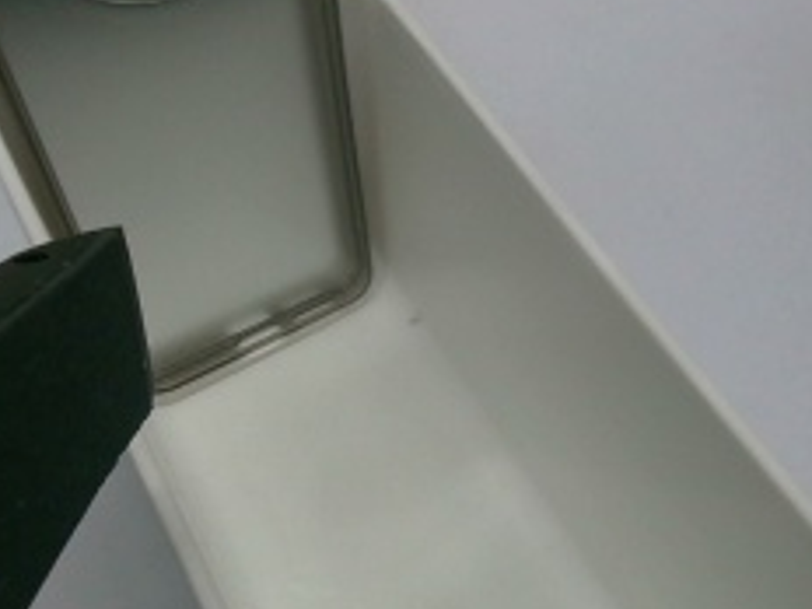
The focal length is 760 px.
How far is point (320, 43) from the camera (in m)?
0.20
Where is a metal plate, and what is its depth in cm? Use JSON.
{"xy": [173, 78], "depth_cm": 18.0}
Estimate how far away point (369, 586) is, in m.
0.20
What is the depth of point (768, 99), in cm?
33.8
